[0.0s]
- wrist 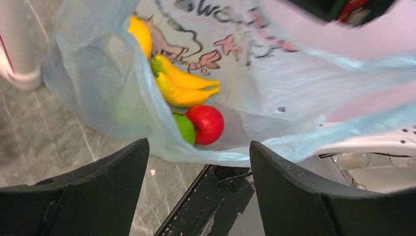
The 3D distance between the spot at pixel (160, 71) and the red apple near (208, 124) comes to 5 inches.
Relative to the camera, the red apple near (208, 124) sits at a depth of 15 inches.
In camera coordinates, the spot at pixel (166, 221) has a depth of 14 inches.
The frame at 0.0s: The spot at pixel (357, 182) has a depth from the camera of 32 inches.
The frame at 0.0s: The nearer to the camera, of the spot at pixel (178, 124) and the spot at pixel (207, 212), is the spot at pixel (178, 124).
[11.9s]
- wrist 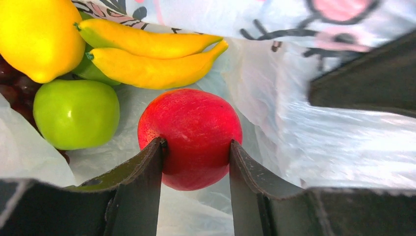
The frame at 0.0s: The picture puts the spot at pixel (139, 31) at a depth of 12 inches.
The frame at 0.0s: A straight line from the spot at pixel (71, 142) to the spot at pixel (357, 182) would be 38 inches long.
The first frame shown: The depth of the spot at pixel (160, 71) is 14 inches.
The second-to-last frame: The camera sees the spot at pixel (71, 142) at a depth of 12 inches.
